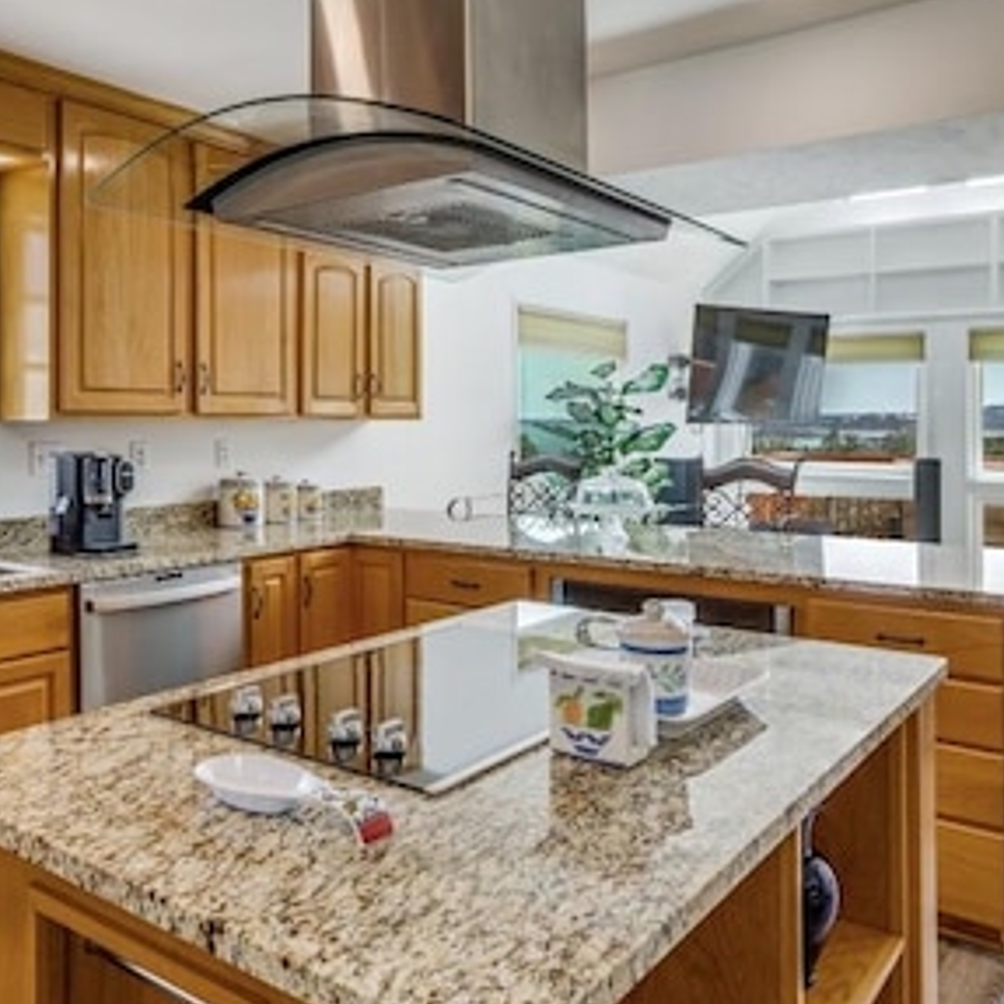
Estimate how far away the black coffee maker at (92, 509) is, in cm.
319.7
